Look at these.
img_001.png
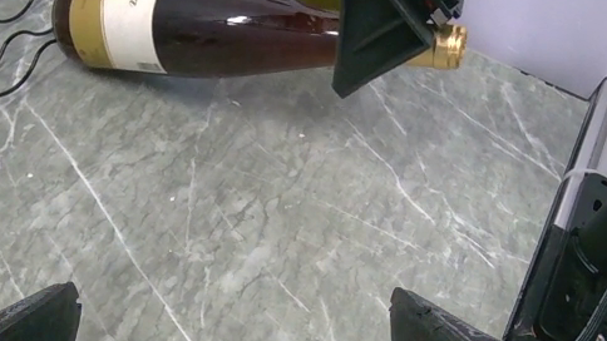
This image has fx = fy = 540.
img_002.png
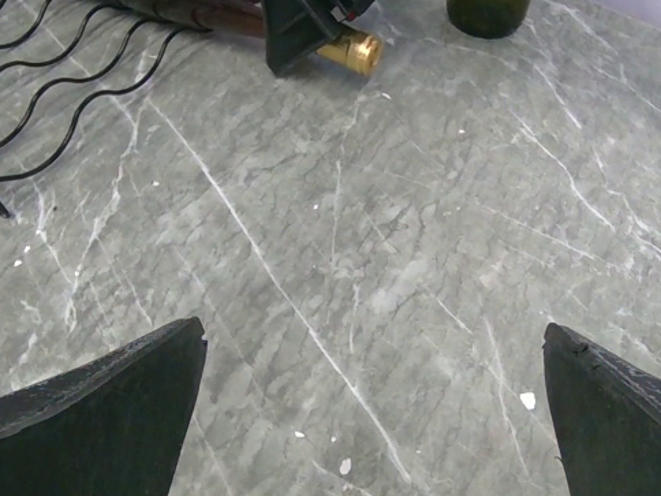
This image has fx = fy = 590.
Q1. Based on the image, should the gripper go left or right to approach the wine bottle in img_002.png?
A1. right

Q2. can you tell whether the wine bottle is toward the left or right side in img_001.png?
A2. left

